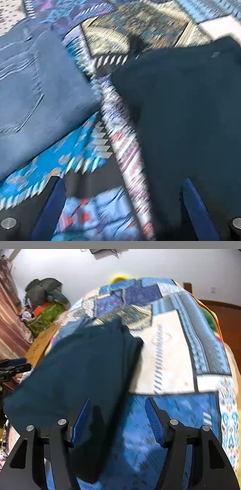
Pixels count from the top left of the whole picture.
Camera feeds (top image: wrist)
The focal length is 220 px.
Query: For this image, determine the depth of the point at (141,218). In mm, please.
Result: Looks like 166mm.
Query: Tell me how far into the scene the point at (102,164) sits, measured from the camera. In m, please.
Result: Its depth is about 0.209m.
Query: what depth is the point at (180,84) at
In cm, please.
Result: 21.2cm from the camera.
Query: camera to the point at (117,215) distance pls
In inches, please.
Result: Close to 6.8in.
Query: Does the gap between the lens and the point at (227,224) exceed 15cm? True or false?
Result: False.
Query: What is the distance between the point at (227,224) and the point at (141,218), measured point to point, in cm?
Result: Best guess: 10.8cm.
